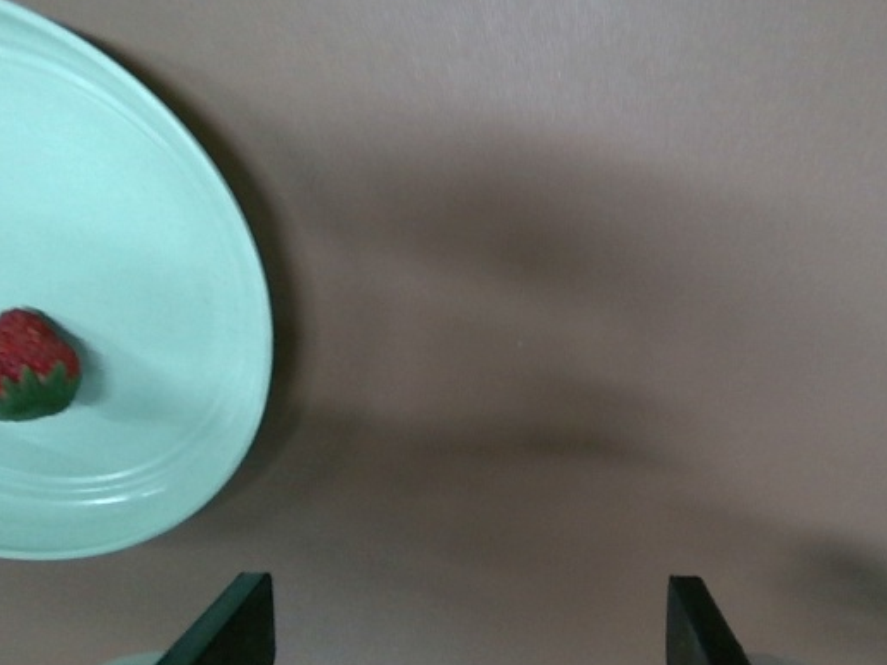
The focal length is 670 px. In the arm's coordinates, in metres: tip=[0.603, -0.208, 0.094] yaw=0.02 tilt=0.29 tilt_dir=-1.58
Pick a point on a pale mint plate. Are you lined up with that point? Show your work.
Pale mint plate: at (148, 260)
Where the gripper would land: (488, 402)
Error right in the image: about -0.117 m
Error up in the image: about 0.060 m
Image right, in the arm's axes = (cos(yaw), sin(yaw)) = (cos(0.02), sin(0.02)) = (1.000, 0.020)
Image up, in the arm's axes = (-sin(yaw), cos(yaw)) = (-0.020, 1.000)
Move = error right * image right + error up * image up = -0.117 * (1.000, 0.020) + 0.060 * (-0.020, 1.000) = (-0.118, 0.058) m
Target = tip + move = (0.603, -0.208) + (-0.118, 0.058) = (0.485, -0.150) m
Length of the move = sqrt((-0.118)^2 + 0.058^2) = 0.131 m
Lined up (within 0.02 m)? 0.131 >= 0.02, so no
